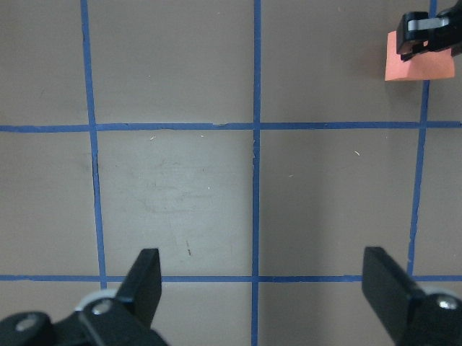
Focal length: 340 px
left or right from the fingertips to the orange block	right
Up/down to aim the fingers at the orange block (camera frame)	up
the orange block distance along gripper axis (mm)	289
